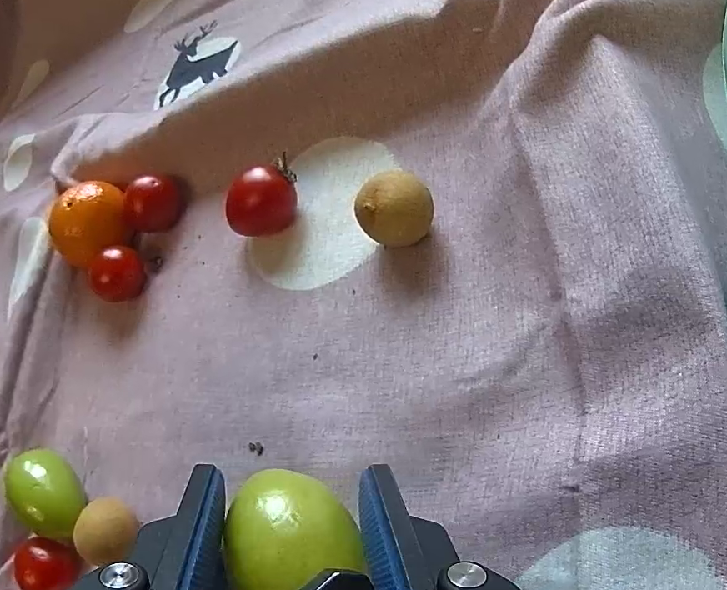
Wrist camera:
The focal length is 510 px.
The distance from the camera to the green fruit near <288, 539> comes out to 10.1 cm.
Between the point at <544, 273> and the green fruit near <288, 539>, the distance is 9.6 cm.
Comparing the point at <604, 293> with the point at <118, 99>, the nearer to the camera is the point at <604, 293>.
From the viewpoint of this photo, the point at <413, 281> is 16.8 cm away.
The range from the camera to the point at <304, 161> is 21.6 cm.
The point at <579, 43> has a depth from the camera of 14.4 cm.
The range from the camera to the point at <301, 305> is 18.3 cm.
